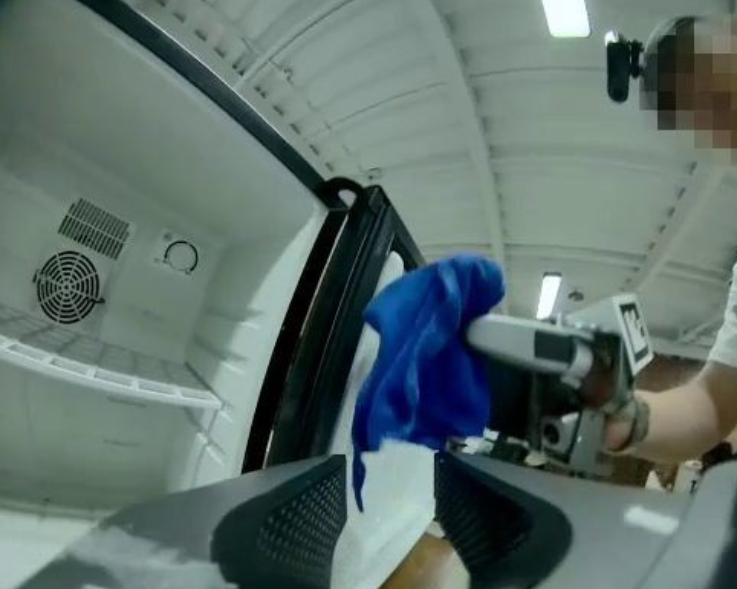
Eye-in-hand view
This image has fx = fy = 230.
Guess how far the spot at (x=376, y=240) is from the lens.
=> 191 millimetres
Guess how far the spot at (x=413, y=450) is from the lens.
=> 315 millimetres
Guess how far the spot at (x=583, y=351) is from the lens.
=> 115 millimetres
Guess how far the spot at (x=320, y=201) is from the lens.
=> 213 millimetres
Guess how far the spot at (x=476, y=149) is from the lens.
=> 1510 millimetres
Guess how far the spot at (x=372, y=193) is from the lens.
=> 199 millimetres
